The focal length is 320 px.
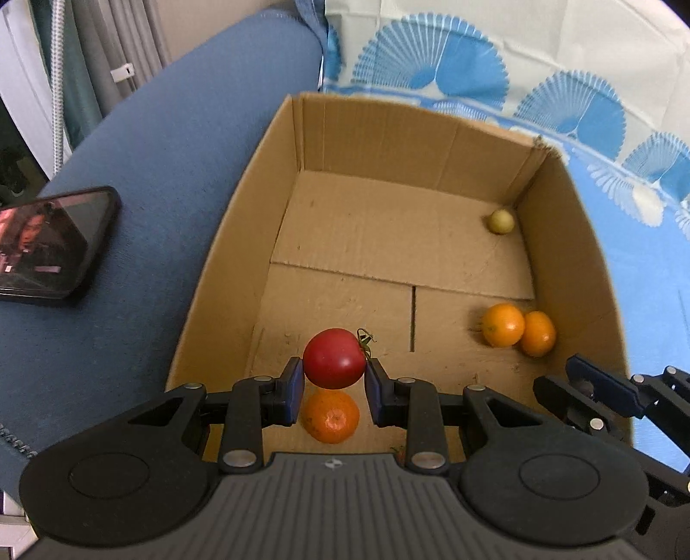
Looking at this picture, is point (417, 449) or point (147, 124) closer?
point (417, 449)

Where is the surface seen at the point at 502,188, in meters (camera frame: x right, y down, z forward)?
(0.190, -0.114, 0.320)

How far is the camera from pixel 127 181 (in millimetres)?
177

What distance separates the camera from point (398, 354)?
0.259m

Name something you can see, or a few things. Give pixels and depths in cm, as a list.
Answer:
- open brown cardboard box (241, 241): 21.7 cm
- round red tomato (334, 364): 13.6 cm

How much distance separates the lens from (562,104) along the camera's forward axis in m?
0.402

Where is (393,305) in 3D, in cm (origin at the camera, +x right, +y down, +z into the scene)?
(5.1, 1.6, 28.1)

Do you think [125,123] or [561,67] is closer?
[125,123]

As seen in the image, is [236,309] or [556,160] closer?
[236,309]

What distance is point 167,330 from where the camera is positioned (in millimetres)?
171

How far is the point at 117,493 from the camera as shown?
4.1 cm

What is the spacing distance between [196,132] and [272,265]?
13.9 centimetres

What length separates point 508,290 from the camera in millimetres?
287

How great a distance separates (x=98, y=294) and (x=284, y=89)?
0.292 meters

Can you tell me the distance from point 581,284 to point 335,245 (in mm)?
230

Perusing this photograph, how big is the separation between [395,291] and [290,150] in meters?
0.173

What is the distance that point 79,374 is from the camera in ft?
0.411

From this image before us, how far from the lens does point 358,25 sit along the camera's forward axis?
1.257 feet
